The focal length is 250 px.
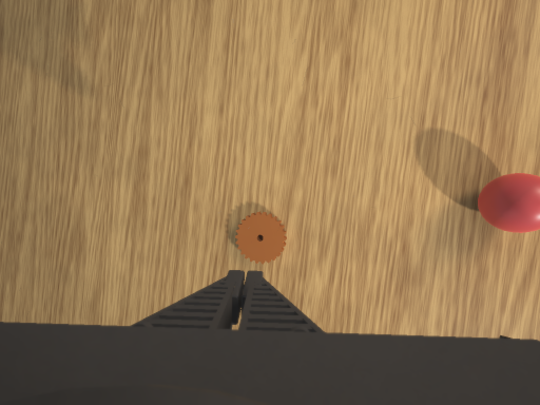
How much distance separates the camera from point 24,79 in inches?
10.21

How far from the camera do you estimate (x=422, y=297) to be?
197 millimetres

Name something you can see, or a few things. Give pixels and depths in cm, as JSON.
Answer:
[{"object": "gear", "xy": [253, 242], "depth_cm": 21.2}, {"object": "ball", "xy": [512, 203], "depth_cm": 15.5}]

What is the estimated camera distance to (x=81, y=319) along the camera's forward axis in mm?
251

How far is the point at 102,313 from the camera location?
247mm

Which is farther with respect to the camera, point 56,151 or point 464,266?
point 56,151

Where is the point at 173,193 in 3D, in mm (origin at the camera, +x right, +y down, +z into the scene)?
(-89, -8, 233)

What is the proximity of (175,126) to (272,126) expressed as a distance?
91 mm

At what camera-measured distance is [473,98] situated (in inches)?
7.46

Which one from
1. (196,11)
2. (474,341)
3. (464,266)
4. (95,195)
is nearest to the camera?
(474,341)

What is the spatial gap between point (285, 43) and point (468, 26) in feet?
0.456

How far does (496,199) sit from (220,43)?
243 millimetres

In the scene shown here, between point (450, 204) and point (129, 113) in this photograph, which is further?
point (129, 113)

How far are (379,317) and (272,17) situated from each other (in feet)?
0.873

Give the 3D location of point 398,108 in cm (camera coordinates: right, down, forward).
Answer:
(10.1, -7.5, 19.9)

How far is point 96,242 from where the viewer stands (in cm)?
24.7

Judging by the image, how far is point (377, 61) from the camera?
201 mm

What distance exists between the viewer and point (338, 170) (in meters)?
0.207
